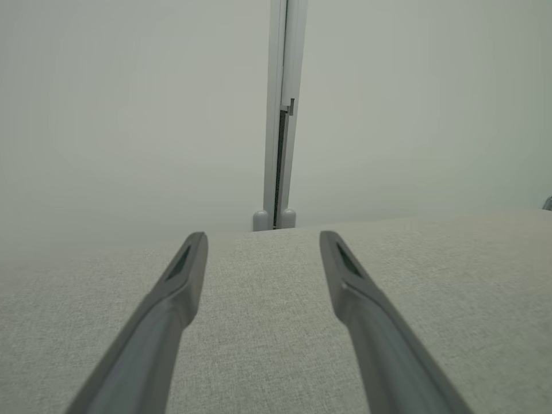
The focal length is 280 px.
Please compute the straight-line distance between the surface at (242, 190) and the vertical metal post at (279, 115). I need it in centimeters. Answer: Somewhere around 18.9 centimeters.
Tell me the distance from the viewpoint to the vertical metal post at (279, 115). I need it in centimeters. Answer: Maybe 63.5 centimeters.
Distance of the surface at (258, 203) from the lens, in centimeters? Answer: I'd estimate 71.2 centimeters.
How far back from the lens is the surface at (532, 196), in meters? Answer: It's roughly 0.954 meters from the lens.
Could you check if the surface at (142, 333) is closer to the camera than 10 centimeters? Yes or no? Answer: Yes.
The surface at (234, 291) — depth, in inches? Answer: Roughly 10.4 inches from the viewpoint.
